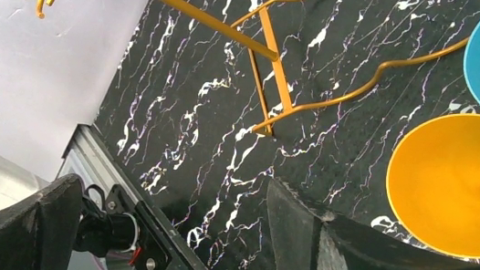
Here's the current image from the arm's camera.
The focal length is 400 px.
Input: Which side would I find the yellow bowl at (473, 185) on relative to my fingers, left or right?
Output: right
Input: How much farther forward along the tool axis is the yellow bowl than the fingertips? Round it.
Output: 8cm
